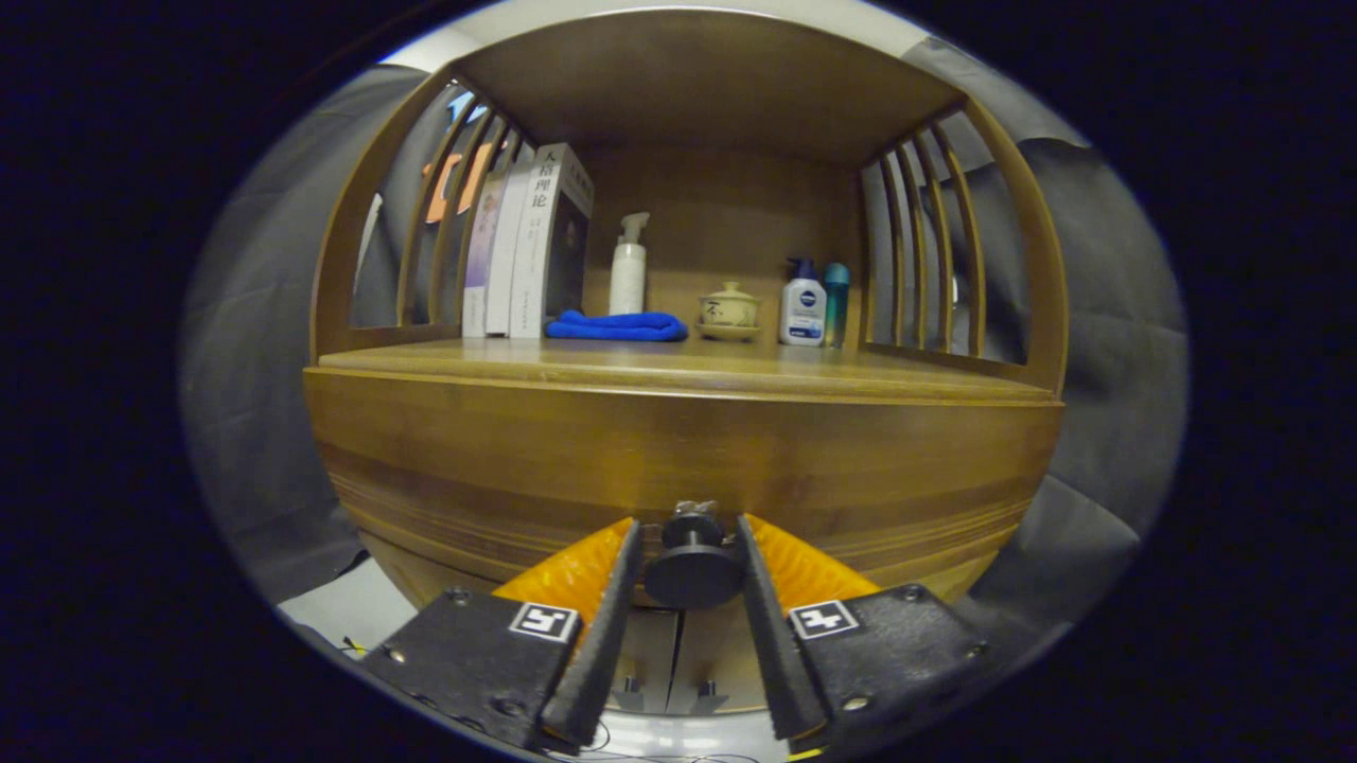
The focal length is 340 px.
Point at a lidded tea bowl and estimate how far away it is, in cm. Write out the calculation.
Position in the image: (728, 311)
Edge pixels: (699, 309), (757, 312)
Apparent size = √((757 − 699)² + (312 − 309)²) = 58 px
Actual size ≈ 6.9 cm
Distance from the camera = focal length × actual size / apparent size = 340 × 6.9 / 58 = 40.4 cm
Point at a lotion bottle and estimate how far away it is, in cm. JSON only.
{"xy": [803, 305], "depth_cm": 42.5}
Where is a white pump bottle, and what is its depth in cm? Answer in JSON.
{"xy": [628, 270], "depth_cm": 41.0}
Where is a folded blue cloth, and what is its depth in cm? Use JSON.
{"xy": [617, 325], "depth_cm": 33.2}
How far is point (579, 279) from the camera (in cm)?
43.2
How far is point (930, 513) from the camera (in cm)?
14.0
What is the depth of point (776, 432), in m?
0.128
